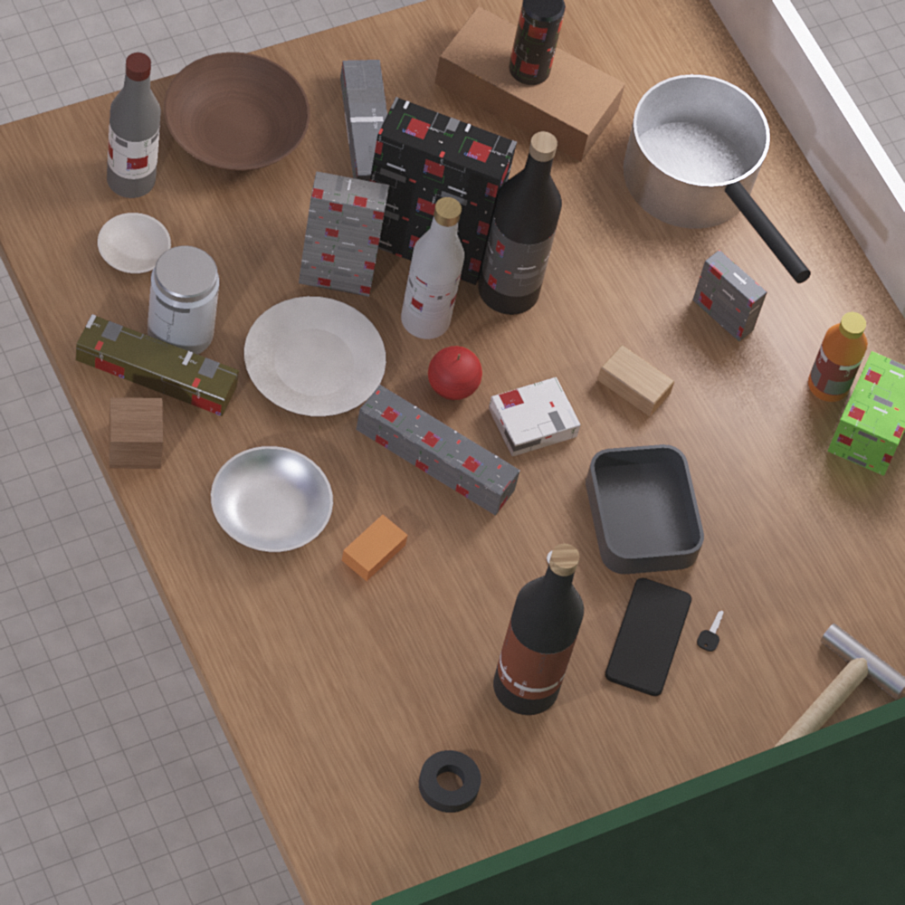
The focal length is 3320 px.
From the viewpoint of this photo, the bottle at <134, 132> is 3.95 m away.
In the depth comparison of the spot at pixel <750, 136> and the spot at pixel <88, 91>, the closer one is the spot at pixel <750, 136>.
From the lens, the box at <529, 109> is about 4.15 m away.
